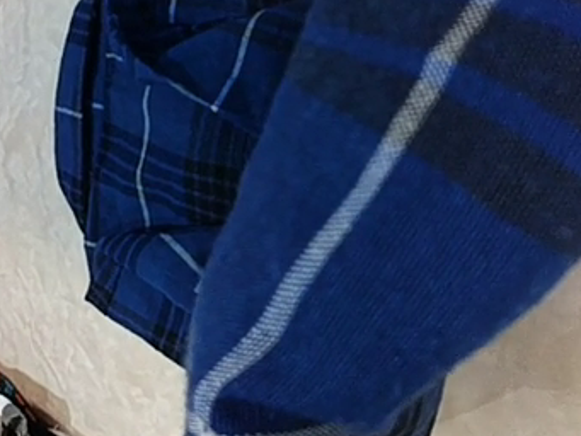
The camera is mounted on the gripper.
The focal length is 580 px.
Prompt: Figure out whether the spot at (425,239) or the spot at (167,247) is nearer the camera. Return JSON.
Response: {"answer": "spot at (425,239)"}

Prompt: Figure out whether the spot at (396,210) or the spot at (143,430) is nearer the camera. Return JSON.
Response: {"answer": "spot at (396,210)"}

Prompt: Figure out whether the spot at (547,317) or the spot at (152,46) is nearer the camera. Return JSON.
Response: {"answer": "spot at (547,317)"}

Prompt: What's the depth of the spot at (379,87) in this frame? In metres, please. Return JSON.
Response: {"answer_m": 0.067}

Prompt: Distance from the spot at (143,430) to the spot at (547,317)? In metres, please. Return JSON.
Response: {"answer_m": 0.302}

